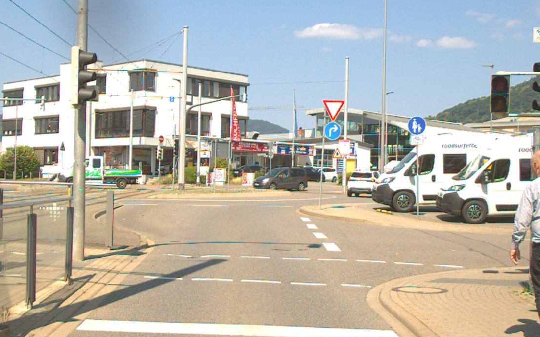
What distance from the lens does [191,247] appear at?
15494mm

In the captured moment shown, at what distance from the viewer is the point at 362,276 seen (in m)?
12.1

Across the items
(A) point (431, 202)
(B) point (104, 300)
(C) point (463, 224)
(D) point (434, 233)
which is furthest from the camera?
(A) point (431, 202)

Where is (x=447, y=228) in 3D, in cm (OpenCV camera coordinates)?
(514, 168, 2313)

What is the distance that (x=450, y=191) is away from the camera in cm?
2548

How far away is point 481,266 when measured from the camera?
1482 centimetres

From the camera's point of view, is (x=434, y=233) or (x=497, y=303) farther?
(x=434, y=233)

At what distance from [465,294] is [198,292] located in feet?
11.1

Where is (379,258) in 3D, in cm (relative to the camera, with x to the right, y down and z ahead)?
(202, 159, 1470)

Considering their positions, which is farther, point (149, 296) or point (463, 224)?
point (463, 224)

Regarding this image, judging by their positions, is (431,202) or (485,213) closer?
(485,213)

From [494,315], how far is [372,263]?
5.47 m

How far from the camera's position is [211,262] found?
43.1 ft

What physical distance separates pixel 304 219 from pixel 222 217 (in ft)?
8.52

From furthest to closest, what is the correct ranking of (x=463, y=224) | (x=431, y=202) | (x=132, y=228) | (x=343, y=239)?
(x=431, y=202) → (x=463, y=224) → (x=132, y=228) → (x=343, y=239)

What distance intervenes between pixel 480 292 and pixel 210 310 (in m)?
3.77

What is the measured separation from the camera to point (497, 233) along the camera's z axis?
2246 centimetres

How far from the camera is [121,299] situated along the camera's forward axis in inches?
363

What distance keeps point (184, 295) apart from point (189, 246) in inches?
232

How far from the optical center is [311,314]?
28.5ft

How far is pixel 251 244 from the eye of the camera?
16528mm

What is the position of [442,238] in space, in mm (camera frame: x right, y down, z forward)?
(4218, 1636, 19515)

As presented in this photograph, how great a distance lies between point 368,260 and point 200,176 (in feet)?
188
